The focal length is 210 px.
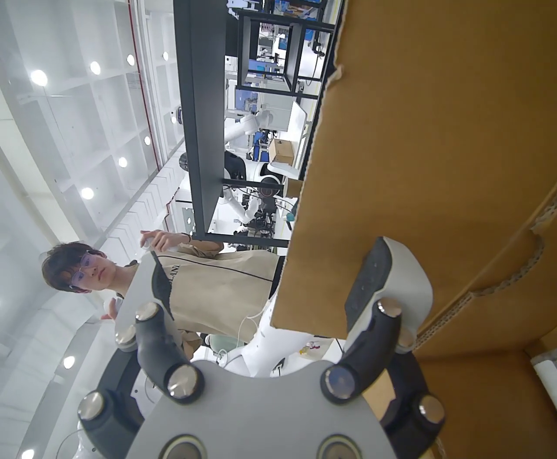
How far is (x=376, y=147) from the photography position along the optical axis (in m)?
0.09

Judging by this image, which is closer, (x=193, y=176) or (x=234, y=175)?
(x=193, y=176)

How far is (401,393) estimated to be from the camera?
6.9 centimetres

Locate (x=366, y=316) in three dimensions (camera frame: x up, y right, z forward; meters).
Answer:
(-0.031, 0.034, 0.075)

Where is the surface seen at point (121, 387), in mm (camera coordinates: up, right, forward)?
(-52, -50, 66)

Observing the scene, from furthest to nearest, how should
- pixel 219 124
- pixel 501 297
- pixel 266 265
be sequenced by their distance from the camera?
pixel 266 265 → pixel 219 124 → pixel 501 297

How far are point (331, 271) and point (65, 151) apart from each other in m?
4.86

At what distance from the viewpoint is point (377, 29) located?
6.8 cm

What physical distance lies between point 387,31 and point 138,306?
0.14 metres

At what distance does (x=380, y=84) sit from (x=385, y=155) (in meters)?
0.03

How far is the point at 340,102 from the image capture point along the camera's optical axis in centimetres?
8.1

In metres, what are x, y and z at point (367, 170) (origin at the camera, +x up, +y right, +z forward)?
(0.026, 0.042, 0.093)

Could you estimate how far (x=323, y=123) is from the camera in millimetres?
85

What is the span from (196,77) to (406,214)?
44.4 centimetres

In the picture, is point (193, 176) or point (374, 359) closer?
point (374, 359)

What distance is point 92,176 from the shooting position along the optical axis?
383.9cm

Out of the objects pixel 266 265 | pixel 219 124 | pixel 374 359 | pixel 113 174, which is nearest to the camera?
pixel 374 359

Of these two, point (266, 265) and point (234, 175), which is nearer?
point (266, 265)

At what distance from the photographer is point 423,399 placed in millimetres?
62

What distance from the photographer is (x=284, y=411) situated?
0.05 meters

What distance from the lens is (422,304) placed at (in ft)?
0.25

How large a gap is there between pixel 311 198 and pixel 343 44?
0.202ft
